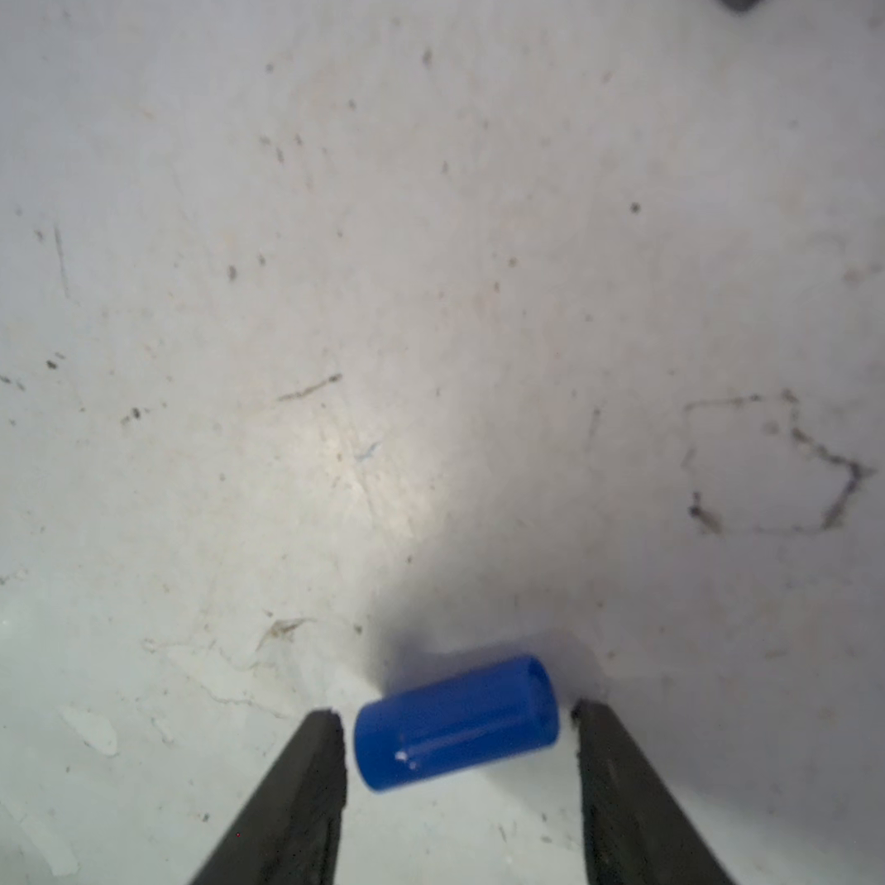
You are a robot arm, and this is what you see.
(1) Robot, how far are your fingertips from the blue cap at (456, 724)? [m]
Solution: 0.004 meters
